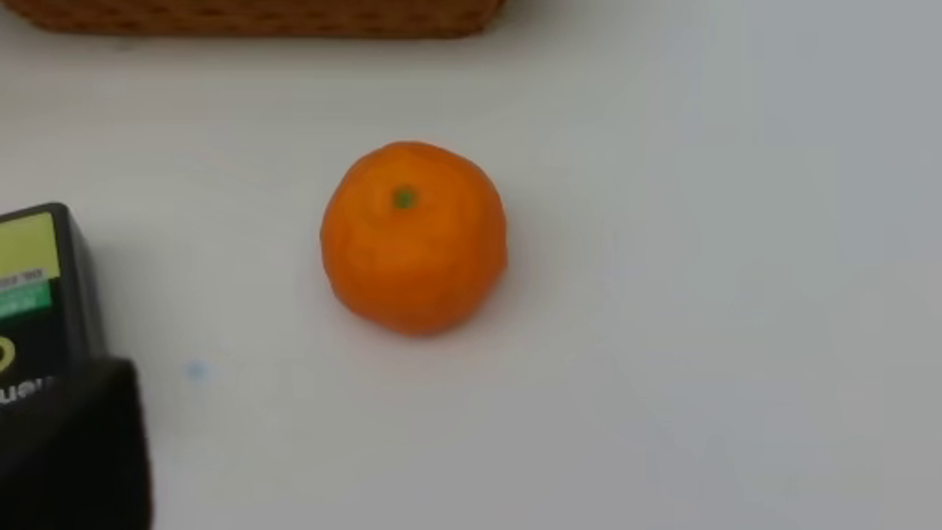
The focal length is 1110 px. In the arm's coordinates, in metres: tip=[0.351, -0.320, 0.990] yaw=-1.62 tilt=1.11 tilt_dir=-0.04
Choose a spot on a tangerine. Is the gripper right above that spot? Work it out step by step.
Tangerine: pixel (416, 237)
Where the gripper would land: below the picture
Offset right in the picture ≈ -0.048 m
Offset up in the picture ≈ 0.179 m
Picture right, in the arm's axes = (cos(yaw), sin(yaw)) = (cos(-1.62), sin(-1.62)) = (-0.049, -0.999)
Picture up, in the arm's axes = (-sin(yaw), cos(yaw)) = (0.999, -0.049)
Move = offset right × picture right + offset up × picture up = -0.048 × (-0.049, -0.999) + 0.179 × (0.999, -0.049) = (0.181, 0.039) m
New position = tip + move = (0.351, -0.320) + (0.181, 0.039) = (0.532, -0.281) m
Length of the move = √(0.181² + 0.039²) = 0.185 m
Lined up (within 0.02 m)? 0.185 ≥ 0.02, so no
